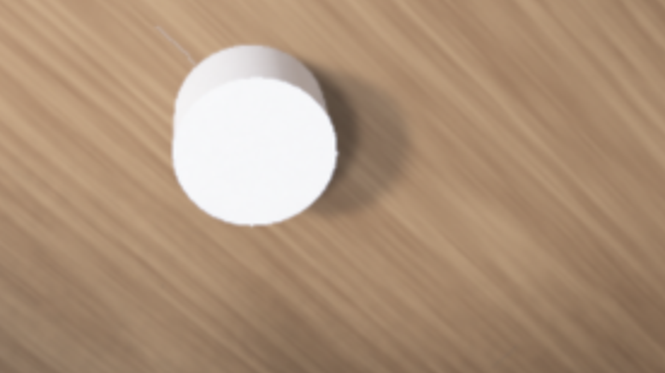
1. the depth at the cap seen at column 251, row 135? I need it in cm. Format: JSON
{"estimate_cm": 23.8}
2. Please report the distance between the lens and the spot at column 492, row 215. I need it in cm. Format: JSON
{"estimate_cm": 28.1}
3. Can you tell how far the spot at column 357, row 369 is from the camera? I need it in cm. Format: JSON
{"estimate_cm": 30.0}
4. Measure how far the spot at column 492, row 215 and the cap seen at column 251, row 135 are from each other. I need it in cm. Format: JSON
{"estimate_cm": 7.7}
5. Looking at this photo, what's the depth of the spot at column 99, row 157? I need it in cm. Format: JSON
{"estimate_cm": 26.0}
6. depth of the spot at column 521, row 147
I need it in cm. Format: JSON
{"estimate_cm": 27.3}
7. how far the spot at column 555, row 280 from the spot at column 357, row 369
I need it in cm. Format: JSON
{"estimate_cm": 6.0}
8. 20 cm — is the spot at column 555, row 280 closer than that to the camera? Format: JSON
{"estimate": false}
